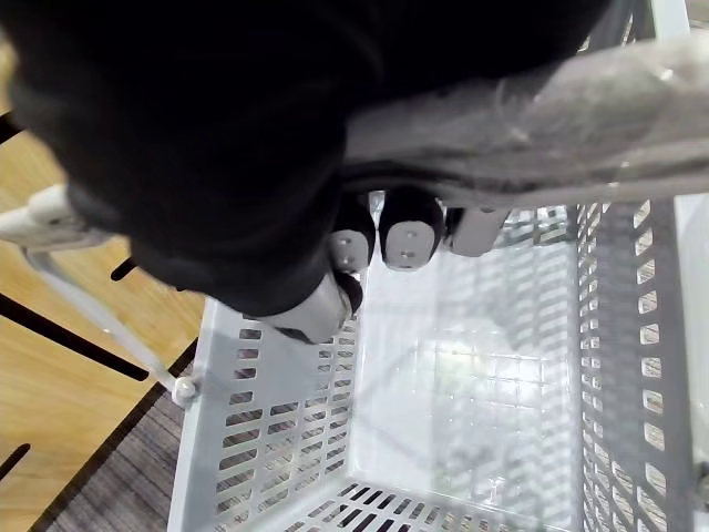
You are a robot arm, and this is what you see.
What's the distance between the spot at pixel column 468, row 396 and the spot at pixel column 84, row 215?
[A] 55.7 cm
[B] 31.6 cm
B
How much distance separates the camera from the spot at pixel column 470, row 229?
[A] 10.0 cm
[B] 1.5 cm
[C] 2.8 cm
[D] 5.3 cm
A
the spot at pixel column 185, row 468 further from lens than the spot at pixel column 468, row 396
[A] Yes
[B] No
B
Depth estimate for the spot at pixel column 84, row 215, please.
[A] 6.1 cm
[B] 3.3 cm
A
